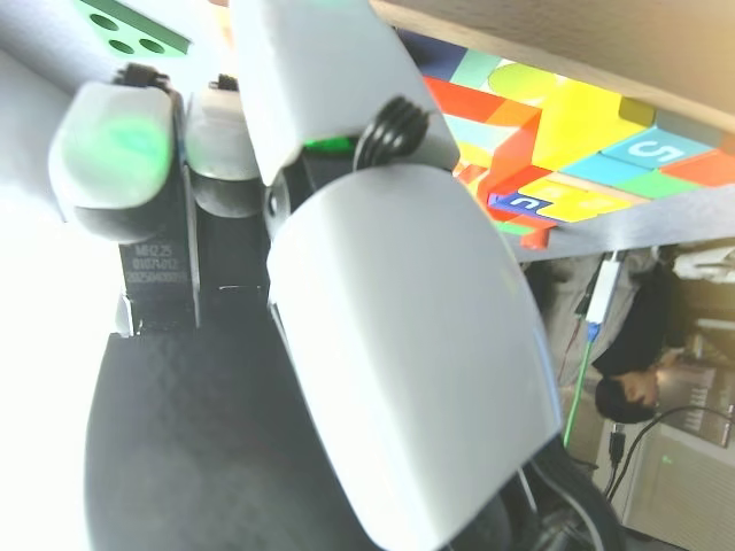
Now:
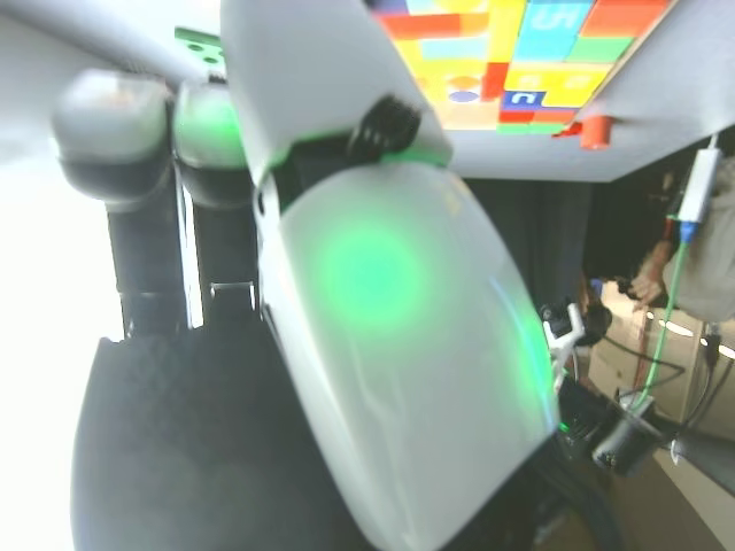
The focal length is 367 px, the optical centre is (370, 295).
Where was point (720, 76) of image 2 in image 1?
[672, 214]
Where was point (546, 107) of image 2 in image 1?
[537, 214]
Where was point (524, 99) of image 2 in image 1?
[525, 203]
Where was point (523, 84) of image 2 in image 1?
[542, 192]
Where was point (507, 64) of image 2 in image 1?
[548, 172]
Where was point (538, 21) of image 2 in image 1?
[639, 146]
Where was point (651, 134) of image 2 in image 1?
[575, 241]
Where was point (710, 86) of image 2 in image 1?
[657, 219]
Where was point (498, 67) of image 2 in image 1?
[535, 171]
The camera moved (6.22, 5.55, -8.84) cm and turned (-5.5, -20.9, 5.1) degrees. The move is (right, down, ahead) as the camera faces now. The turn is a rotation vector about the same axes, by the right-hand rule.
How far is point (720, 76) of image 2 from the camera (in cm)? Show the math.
In image 1: (672, 214)
Lens distortion: too large to triangulate
Depth by eye ≈ 27.2 cm
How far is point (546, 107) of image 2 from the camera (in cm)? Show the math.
In image 1: (537, 214)
Lens distortion: small
Without the rotation = (537, 214) rotated by (5.5, 20.9, -5.1) degrees = (738, 119)
Shift in x = 738 − 546 = 192 px
Pixels from centre = 738 − 370 = 368 px
Depth = (focal length × move right − pixels from centre × move ahead) / shift = (367 × 6.22 − 368 × (-8.84)) / 192 = (2282.74 − (-3253.12)) / 192 = 5535.86 / 192 = 28.8 cm
